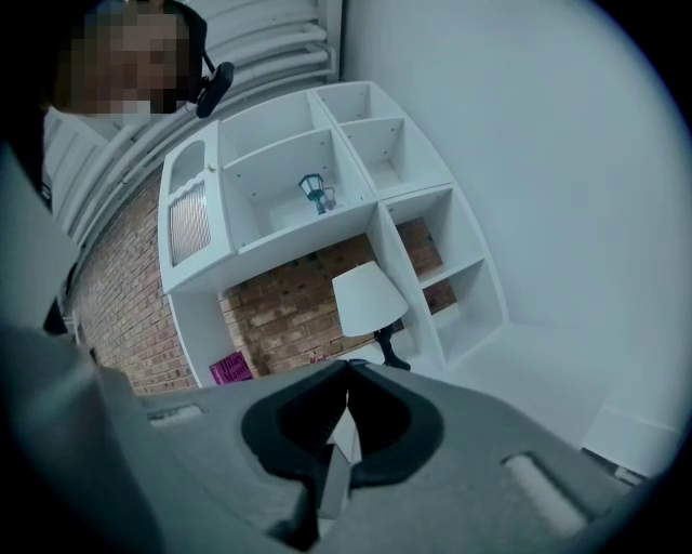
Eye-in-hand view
point [377, 146] camera range ... 598 mm.
the teal lantern range from camera ... 475 mm.
